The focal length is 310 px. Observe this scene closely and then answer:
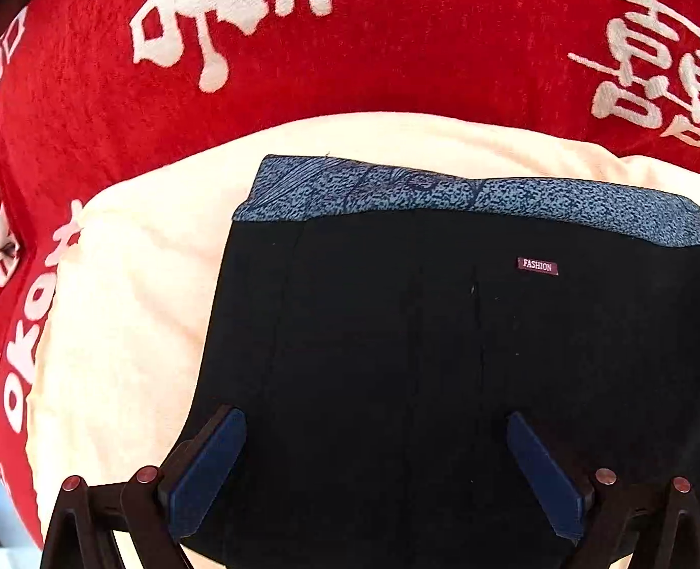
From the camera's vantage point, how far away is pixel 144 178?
22.4 cm

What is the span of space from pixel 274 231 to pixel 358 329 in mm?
59

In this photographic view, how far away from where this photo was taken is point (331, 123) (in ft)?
0.63

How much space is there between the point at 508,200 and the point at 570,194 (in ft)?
0.11

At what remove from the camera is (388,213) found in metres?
0.13

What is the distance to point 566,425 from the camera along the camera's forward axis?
0.287 ft

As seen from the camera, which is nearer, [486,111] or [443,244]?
[443,244]

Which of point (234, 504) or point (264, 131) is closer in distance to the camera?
point (234, 504)

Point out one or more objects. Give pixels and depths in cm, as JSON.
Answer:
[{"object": "small maroon label", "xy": [537, 266], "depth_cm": 11.2}, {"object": "cream cloth", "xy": [133, 287], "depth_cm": 17.0}, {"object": "red blanket", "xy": [371, 63], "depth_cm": 15.7}]

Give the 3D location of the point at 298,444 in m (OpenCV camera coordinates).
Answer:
(-0.019, 0.055, 0.099)

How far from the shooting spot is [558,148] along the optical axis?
16.8 centimetres

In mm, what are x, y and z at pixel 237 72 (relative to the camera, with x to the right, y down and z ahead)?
(-76, -140, 163)

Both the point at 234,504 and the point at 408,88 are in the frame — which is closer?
the point at 234,504

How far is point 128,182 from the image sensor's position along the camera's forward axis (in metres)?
0.23

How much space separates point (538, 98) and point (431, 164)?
3.75 inches

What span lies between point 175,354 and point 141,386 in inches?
1.12

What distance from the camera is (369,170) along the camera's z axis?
139 mm

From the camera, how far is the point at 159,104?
0.18 m
